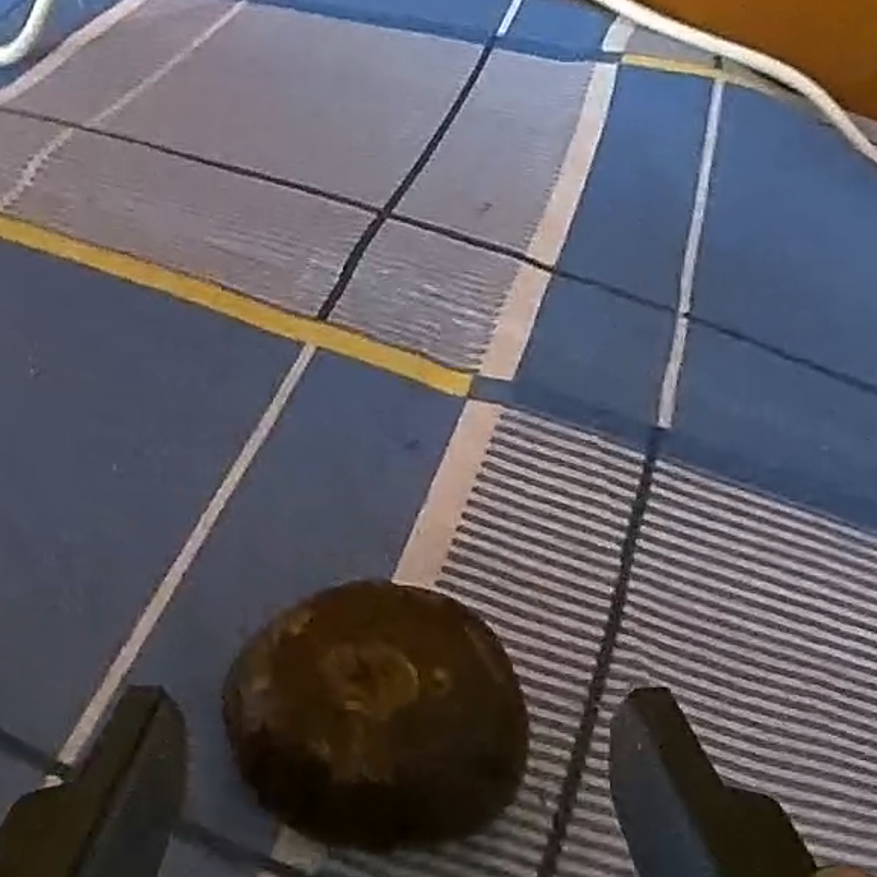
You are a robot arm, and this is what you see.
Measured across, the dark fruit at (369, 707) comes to 4.4 cm.
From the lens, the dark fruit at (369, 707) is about 12.8 cm away.
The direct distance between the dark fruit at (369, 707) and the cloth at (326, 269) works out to 12.2 cm.
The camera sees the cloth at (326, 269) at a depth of 22.0 cm.
